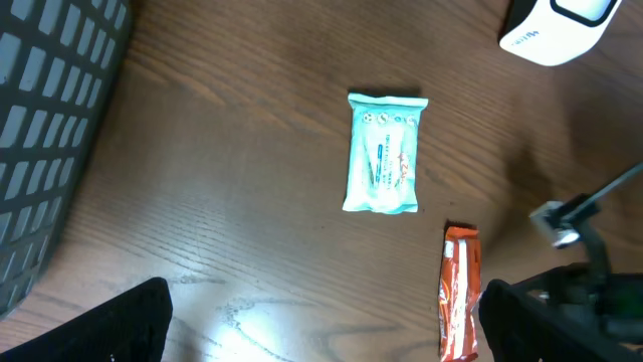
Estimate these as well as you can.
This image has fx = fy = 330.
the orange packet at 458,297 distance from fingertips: 37.5 cm.
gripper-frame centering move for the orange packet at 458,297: 17.1 cm to the right, 23.8 cm down.
